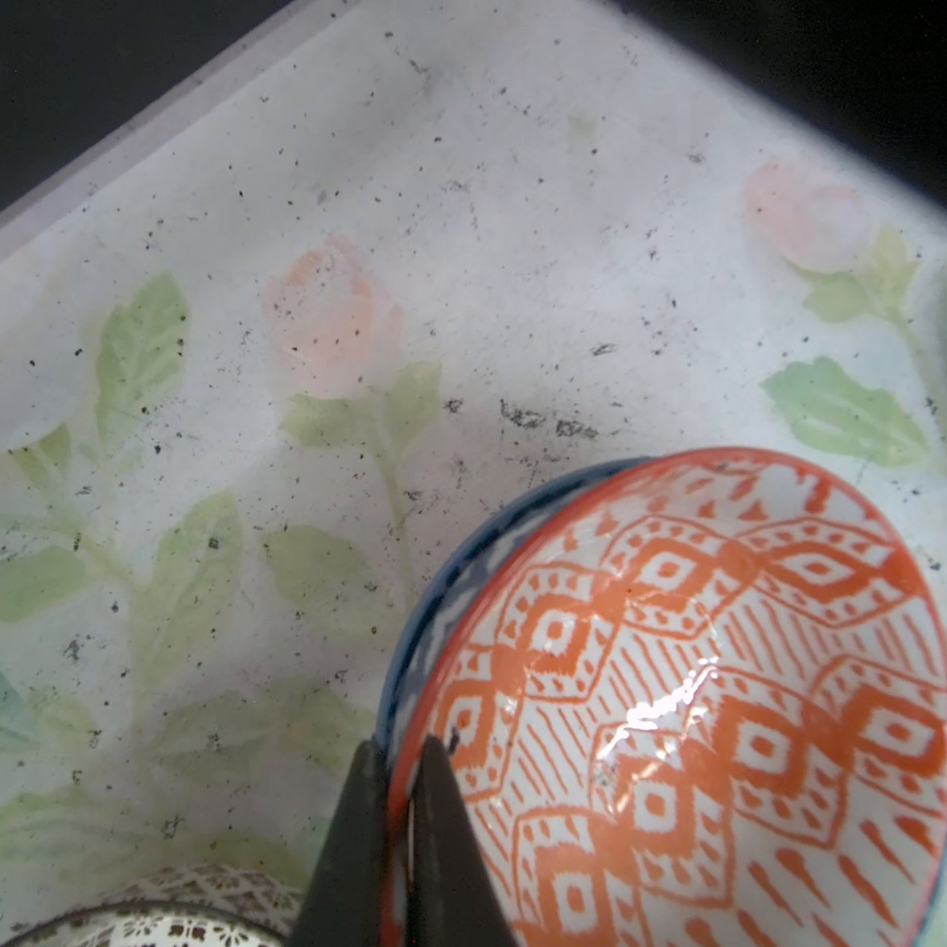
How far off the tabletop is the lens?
6.7in

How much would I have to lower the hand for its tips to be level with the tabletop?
2.8in

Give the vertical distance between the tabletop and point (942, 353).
0.0in

